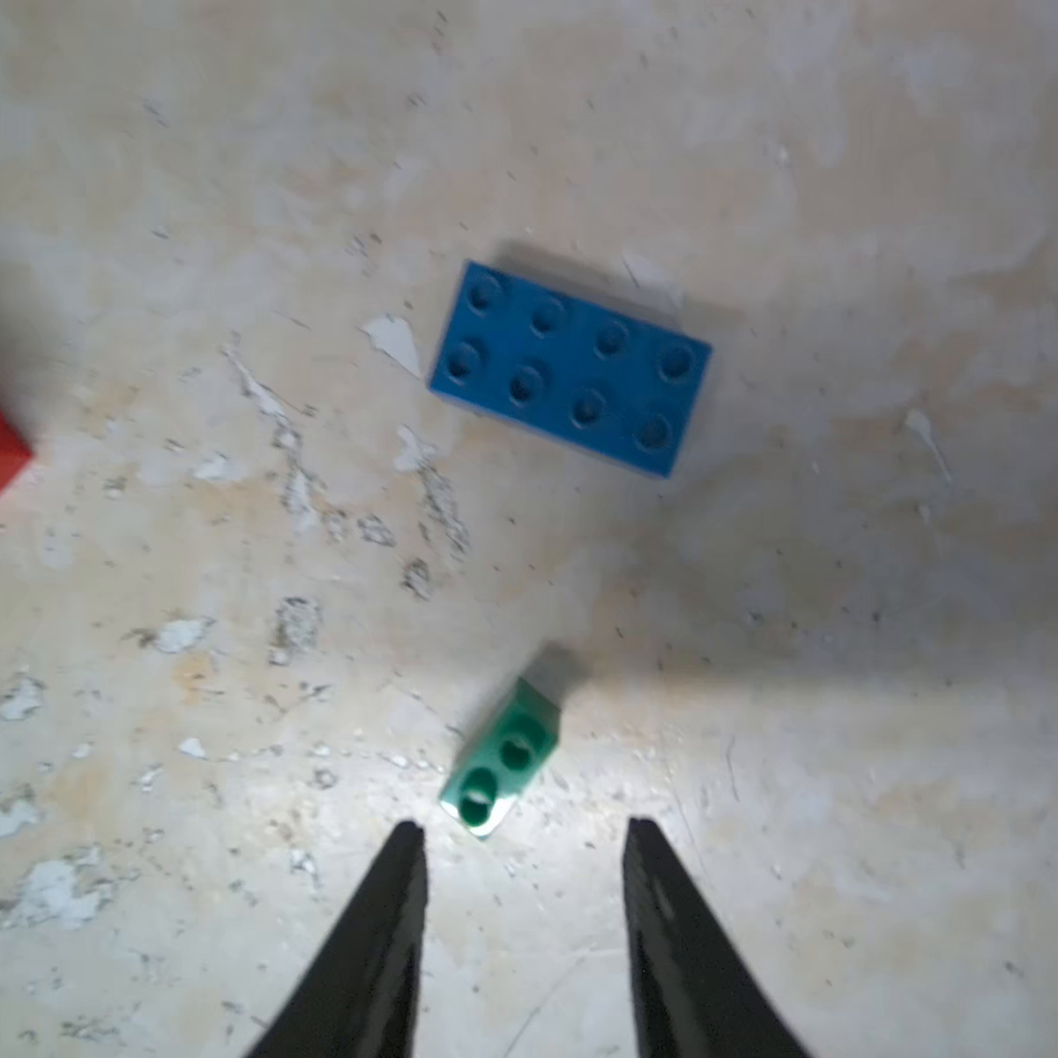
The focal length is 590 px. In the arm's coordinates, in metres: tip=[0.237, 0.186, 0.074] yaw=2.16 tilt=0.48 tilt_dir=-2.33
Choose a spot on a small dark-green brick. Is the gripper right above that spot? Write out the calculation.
Small dark-green brick: at (498, 757)
Spot straight below the gripper: (532, 741)
Offset right in the picture: about -0.008 m
Offset up in the picture: about -0.003 m
Picture right, in the arm's axes = (cos(yaw), sin(yaw)) = (cos(2.16), sin(2.16)) = (-0.556, 0.831)
Picture up, in the arm's axes = (-sin(yaw), cos(yaw)) = (-0.831, -0.556)
Move = offset right * picture right + offset up * picture up = -0.008 * (-0.556, 0.831) + (-0.003) * (-0.831, -0.556) = (0.007, -0.005) m
New position = tip + move = (0.237, 0.186) + (0.007, -0.005) = (0.244, 0.181) m
Length of the move = sqrt(0.007^2 + (-0.005)^2) = 0.009 m
Lined up (within 0.02 m)? 0.009 < 0.02, so yes
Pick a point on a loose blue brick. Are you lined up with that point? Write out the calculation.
Loose blue brick: at (568, 365)
Spot straight below the gripper: (532, 741)
Offset right in the picture: about 0.008 m
Offset up in the picture: about 0.084 m
Picture right, in the arm's axes = (cos(yaw), sin(yaw)) = (cos(2.16), sin(2.16)) = (-0.556, 0.831)
Picture up, in the arm's axes = (-sin(yaw), cos(yaw)) = (-0.831, -0.556)
Move = offset right * picture right + offset up * picture up = 0.008 * (-0.556, 0.831) + 0.084 * (-0.831, -0.556) = (-0.074, -0.040) m
New position = tip + move = (0.237, 0.186) + (-0.074, -0.040) = (0.163, 0.146) m
Length of the move = sqrt((-0.074)^2 + (-0.040)^2) = 0.084 m
Lined up (within 0.02 m)? 0.084 >= 0.02, so no
